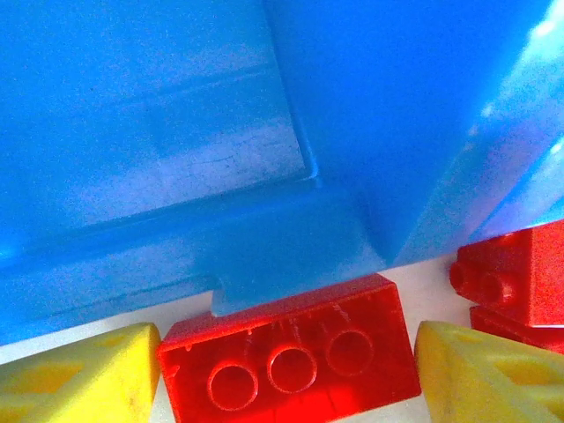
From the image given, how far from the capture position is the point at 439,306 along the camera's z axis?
11.6 cm

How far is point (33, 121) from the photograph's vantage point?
0.102 m

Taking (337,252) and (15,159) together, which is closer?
(337,252)

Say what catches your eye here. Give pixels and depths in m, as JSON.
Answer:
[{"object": "red brick", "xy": [291, 352], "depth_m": 0.086}]

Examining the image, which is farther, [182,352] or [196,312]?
[196,312]

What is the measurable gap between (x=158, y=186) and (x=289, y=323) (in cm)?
5.6

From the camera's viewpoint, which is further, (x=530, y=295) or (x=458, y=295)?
(x=458, y=295)

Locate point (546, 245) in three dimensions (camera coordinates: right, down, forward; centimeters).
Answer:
(6.6, 0.9, 8.5)

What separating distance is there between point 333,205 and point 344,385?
55 mm

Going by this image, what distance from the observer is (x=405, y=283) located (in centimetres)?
11.5

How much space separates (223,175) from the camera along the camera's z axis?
106 millimetres

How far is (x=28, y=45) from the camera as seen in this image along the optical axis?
10.1 centimetres

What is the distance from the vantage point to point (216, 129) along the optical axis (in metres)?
0.106

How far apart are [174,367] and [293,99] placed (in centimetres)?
7.9

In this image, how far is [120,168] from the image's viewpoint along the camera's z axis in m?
0.105

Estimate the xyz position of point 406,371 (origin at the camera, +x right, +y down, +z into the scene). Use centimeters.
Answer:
(3.1, 4.1, 8.7)

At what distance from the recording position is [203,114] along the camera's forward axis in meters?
0.105

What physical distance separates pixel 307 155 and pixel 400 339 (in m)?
0.056
